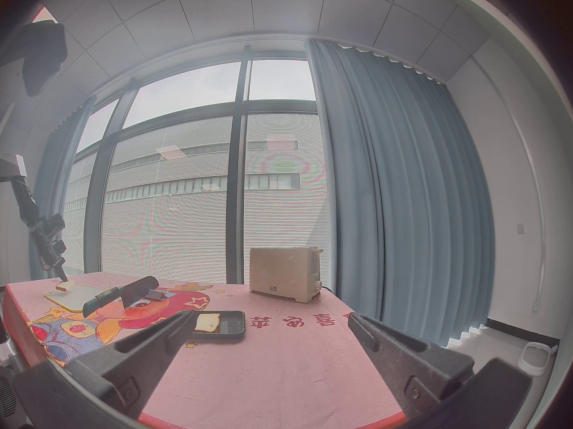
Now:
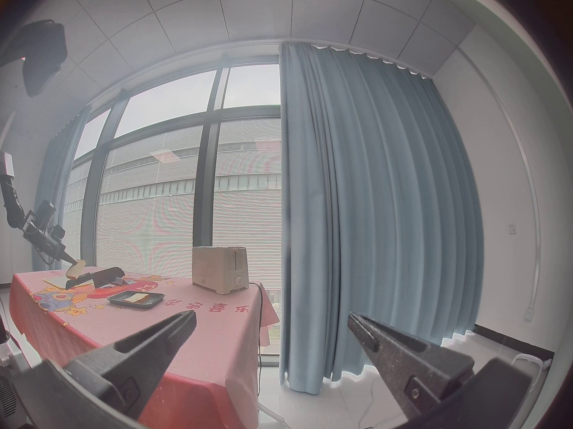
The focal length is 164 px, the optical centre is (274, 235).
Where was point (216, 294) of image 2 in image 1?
[293, 302]
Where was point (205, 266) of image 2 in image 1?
[276, 271]
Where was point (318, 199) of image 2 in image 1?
[367, 198]
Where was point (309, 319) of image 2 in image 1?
hidden
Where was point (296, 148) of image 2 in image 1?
[342, 146]
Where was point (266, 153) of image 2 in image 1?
[301, 150]
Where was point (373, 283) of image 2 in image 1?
[411, 281]
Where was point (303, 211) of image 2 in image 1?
[354, 210]
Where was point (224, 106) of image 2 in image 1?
[249, 98]
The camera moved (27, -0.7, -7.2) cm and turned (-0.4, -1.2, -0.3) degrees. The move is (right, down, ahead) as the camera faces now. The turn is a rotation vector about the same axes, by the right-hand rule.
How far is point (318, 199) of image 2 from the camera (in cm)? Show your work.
Match in image 1: (367, 198)
Lens distortion: too large to triangulate
Estimated depth ≈ 83.0 cm
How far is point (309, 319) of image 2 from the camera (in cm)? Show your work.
Match in image 1: hidden, so can't triangulate
Estimated depth ≈ 80.7 cm
